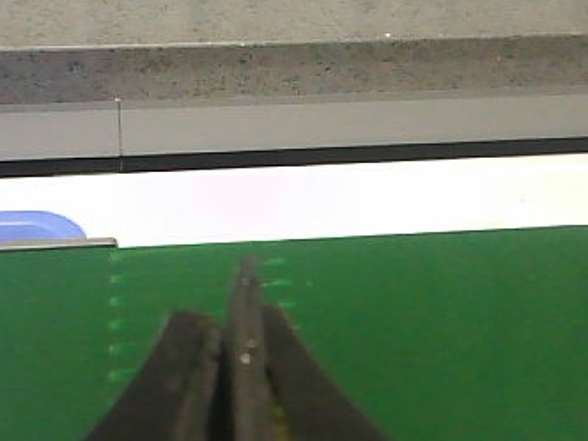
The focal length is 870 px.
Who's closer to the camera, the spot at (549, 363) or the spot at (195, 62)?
the spot at (549, 363)
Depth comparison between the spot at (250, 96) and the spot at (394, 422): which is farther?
the spot at (250, 96)
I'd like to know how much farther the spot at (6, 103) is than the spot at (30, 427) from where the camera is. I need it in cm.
22.8 cm
